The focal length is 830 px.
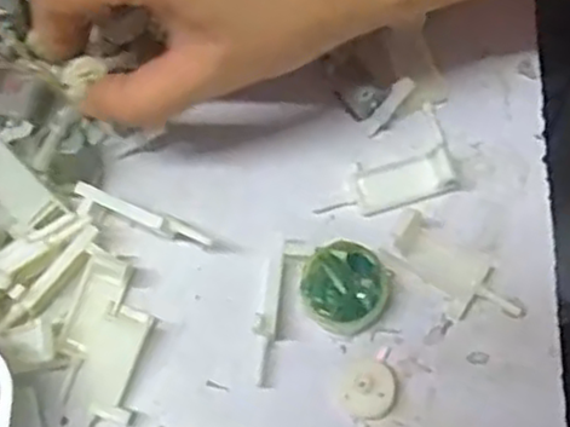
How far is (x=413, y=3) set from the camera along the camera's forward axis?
0.918 feet

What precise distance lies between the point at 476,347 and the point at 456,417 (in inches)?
1.12

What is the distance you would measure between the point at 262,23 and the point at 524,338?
162 mm

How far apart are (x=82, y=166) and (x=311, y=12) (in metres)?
0.13

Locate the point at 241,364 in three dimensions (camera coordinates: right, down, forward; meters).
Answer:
(-0.017, 0.060, 0.329)

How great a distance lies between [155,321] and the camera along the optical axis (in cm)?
33.3

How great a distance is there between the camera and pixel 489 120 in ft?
1.20

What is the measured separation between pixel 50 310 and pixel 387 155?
152 mm

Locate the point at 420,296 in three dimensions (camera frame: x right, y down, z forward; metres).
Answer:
(0.054, 0.034, 0.337)

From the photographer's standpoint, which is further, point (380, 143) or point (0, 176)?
point (380, 143)

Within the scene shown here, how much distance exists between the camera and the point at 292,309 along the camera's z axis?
0.33m

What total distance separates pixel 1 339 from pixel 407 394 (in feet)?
0.51

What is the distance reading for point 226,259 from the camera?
34.2 centimetres

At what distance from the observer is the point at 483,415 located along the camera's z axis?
0.32 m

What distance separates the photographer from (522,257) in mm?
341

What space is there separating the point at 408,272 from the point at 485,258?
0.03 meters

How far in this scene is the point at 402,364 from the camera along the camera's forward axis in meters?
0.33

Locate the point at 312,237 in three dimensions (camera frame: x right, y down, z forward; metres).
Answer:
(0.011, 0.010, 0.346)

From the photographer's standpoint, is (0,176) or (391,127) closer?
(0,176)

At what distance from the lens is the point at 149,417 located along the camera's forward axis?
32.0cm
